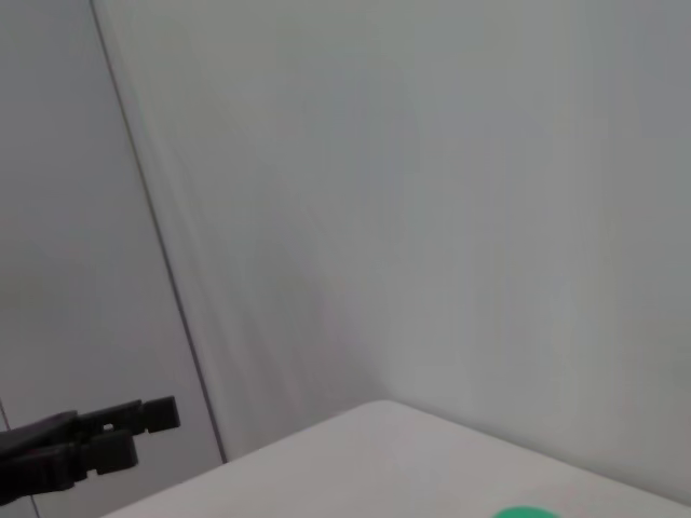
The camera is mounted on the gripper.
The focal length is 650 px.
Q1. Is the spot at pixel x=577, y=345 less than 0.89 meters from the camera?
A1. Yes.

Q2. the spot at pixel x=72, y=213 further than 1.6 meters from cam
A2. No.

Q3. Which one is closer to the lens, the spot at pixel x=140, y=305 or the spot at pixel x=580, y=435, in this image? Use a full sentence.
A3. Of the spot at pixel x=140, y=305 and the spot at pixel x=580, y=435, nearest the camera position is the spot at pixel x=580, y=435.

Q4. How much distance separates the camera from the spot at pixel x=361, y=440 in m? Use a full sentence.
A4. The depth of the spot at pixel x=361, y=440 is 0.618 meters.

